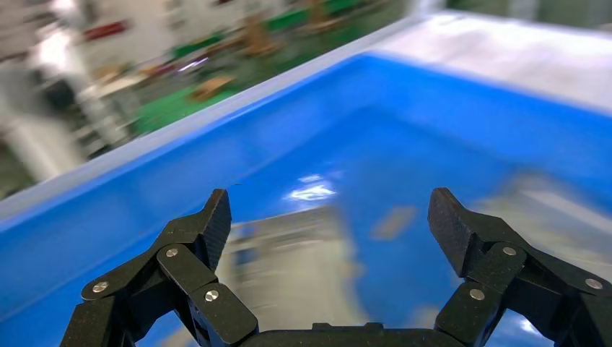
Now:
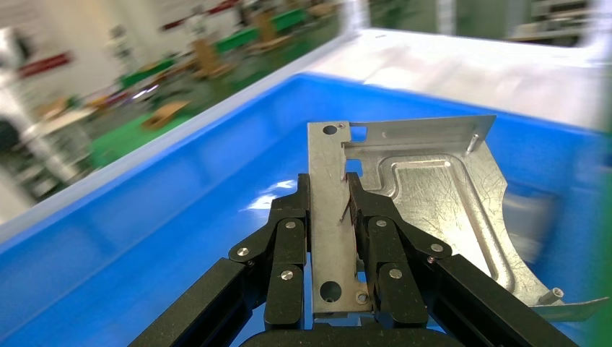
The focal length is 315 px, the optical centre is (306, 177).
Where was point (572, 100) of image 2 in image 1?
out of view
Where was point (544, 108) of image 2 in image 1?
out of view
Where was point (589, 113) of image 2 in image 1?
out of view
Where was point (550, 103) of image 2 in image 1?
out of view
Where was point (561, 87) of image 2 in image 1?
out of view
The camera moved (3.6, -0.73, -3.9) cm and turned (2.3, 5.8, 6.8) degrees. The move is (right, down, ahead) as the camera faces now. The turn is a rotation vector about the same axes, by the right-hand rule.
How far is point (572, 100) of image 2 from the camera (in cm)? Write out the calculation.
In image 1: out of view, so can't triangulate
Depth by eye ≈ 42.4 cm
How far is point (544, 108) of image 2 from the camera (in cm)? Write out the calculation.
In image 1: out of view, so can't triangulate
Depth by eye ≈ 42.3 cm
